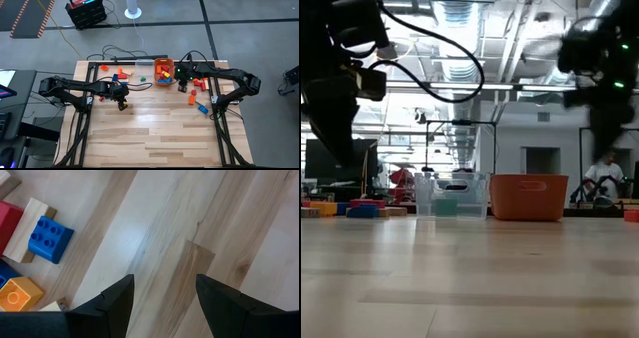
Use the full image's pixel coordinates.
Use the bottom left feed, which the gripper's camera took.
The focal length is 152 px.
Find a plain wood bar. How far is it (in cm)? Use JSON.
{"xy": [27, 228], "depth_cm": 17.4}
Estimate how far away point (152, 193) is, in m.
0.186
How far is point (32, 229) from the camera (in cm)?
17.4
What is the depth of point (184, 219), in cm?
18.5
